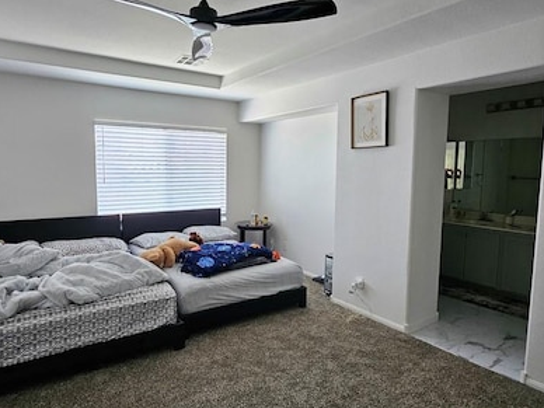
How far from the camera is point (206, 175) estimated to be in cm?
516

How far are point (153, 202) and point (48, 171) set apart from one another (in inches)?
49.9

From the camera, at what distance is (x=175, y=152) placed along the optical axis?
192 inches

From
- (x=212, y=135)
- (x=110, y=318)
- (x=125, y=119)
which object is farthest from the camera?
(x=212, y=135)

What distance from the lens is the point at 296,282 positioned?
12.3 ft

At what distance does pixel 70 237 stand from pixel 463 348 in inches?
156

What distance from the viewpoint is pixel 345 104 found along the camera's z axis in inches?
147

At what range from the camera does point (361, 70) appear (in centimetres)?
355

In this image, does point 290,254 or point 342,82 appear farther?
point 290,254

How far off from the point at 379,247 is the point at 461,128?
2081 mm

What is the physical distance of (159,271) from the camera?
3.11m

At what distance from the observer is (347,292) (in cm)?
385

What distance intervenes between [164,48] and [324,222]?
2.66 metres

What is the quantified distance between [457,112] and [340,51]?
2.25 m

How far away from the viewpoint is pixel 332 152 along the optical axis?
4502 millimetres

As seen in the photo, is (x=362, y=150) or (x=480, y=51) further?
(x=362, y=150)

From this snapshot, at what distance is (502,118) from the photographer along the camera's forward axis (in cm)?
425

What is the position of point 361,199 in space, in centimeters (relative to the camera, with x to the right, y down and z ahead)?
(83, -4, 365)

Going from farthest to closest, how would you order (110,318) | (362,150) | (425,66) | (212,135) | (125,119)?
1. (212,135)
2. (125,119)
3. (362,150)
4. (425,66)
5. (110,318)

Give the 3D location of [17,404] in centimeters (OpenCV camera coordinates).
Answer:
(-153, 120, 211)

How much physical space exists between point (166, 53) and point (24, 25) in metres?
1.17

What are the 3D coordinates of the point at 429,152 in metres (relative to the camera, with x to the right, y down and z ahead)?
(1.33, -0.44, 3.32)

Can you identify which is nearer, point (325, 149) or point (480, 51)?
point (480, 51)
